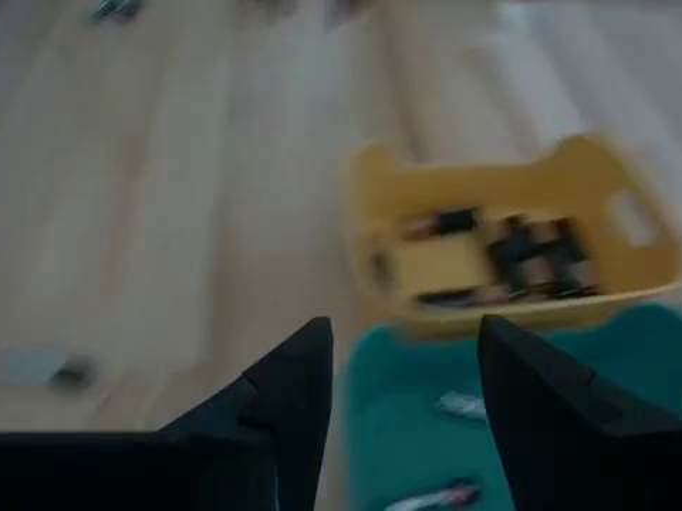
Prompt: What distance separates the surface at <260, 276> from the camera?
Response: Approximately 25.5 centimetres.

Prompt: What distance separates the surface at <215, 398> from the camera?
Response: Approximately 7.1 centimetres.

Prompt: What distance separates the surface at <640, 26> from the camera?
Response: Approximately 45.7 centimetres.

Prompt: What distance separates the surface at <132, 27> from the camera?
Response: Approximately 38.2 centimetres.

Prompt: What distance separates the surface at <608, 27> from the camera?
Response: Approximately 45.0 centimetres.

